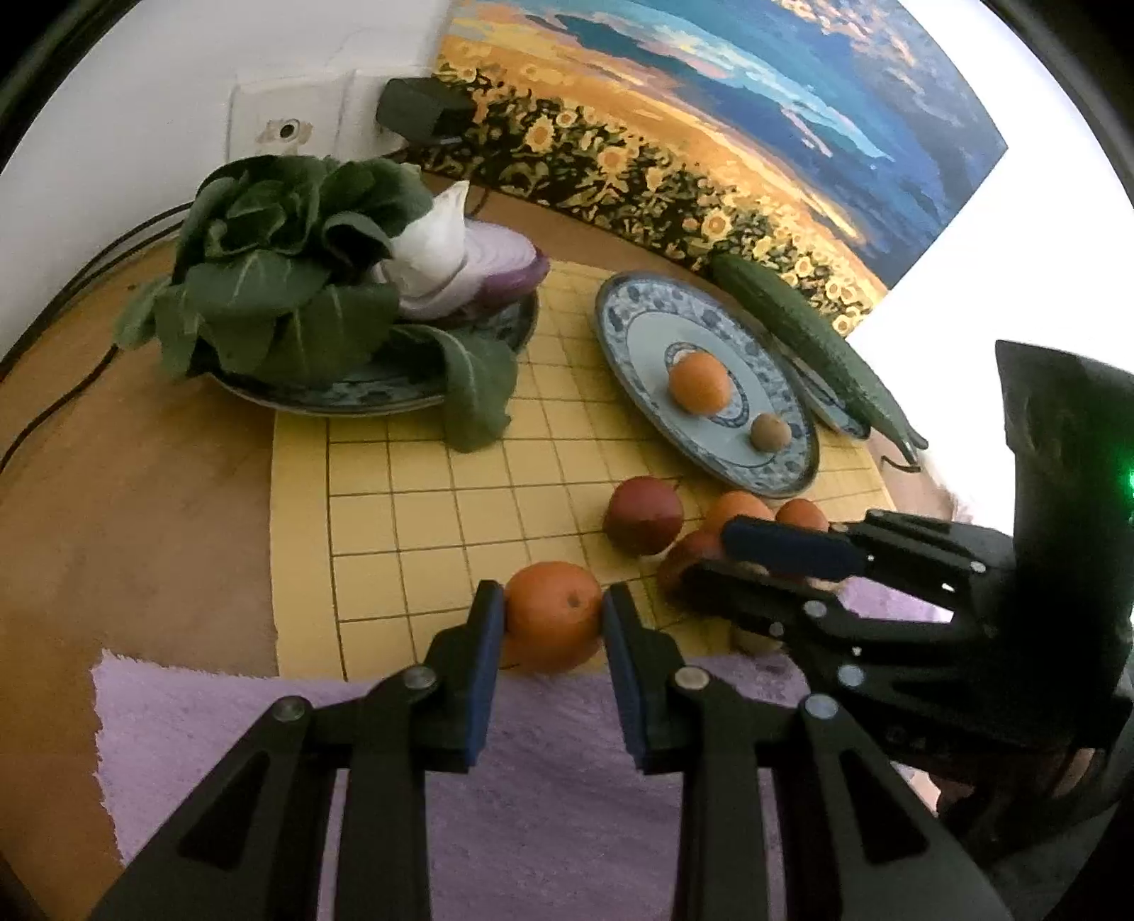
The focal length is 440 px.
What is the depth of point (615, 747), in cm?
12.4
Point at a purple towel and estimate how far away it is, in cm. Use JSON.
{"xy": [553, 829], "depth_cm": 10.4}
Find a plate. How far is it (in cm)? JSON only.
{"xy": [651, 321], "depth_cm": 26.2}
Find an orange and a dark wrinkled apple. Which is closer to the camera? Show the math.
Orange: at (699, 378), depth ≈ 20.7 cm
Dark wrinkled apple: at (643, 519), depth ≈ 15.6 cm
Comparison: 15.6 < 20.7
Answer: dark wrinkled apple
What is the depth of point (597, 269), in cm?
28.2
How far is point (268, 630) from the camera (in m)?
0.112
